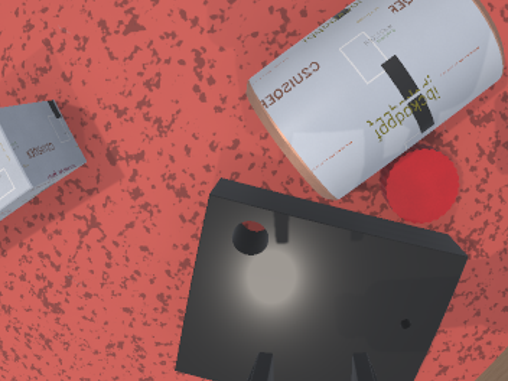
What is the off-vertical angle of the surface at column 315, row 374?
90 degrees.
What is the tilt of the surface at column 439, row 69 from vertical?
76 degrees.
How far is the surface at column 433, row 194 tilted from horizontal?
0 degrees.
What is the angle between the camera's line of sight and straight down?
16 degrees.
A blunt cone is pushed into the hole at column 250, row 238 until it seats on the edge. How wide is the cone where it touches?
1.9 centimeters.
